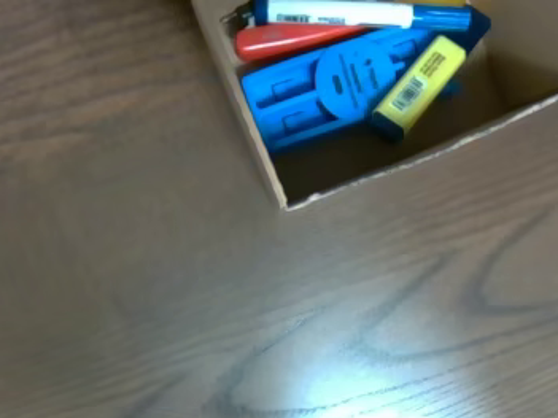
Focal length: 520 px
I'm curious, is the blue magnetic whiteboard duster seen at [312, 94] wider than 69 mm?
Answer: nope
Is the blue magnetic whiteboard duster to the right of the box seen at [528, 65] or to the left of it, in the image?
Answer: left
